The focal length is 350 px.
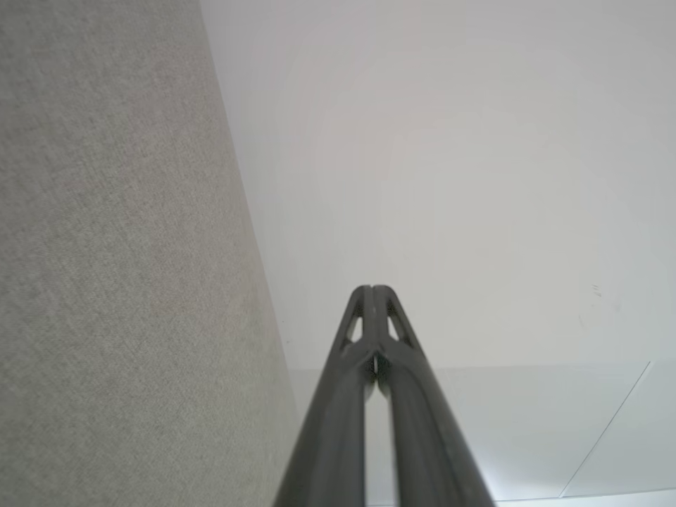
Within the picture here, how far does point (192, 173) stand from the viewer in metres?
0.284

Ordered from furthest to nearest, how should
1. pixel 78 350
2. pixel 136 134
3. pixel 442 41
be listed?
1. pixel 442 41
2. pixel 136 134
3. pixel 78 350

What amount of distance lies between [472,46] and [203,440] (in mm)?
537

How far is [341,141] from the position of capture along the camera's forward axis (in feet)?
1.751

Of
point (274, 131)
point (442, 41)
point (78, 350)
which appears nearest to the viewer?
point (78, 350)

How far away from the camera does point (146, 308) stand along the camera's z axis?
0.229 meters

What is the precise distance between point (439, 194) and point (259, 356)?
14.12 inches

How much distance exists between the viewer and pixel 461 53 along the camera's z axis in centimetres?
44.6

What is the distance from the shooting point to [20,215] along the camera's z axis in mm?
153

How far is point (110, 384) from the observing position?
0.201 m

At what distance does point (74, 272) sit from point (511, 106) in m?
0.522

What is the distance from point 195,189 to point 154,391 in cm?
14.9

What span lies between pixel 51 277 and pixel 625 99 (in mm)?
639

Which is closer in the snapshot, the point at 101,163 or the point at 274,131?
the point at 101,163

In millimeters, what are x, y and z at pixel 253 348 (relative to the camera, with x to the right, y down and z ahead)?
(-93, 106, 405)

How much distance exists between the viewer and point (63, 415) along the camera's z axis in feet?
0.570

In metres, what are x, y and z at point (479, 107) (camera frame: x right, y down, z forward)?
(0.204, -0.211, 0.475)

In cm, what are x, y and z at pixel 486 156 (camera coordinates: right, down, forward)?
(22.8, -14.9, 50.9)

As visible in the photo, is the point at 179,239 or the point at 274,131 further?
the point at 274,131

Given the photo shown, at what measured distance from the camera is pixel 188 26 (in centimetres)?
28.7

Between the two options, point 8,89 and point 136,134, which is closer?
point 8,89

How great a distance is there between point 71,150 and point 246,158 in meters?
0.413

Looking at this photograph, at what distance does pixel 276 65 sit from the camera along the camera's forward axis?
491 mm
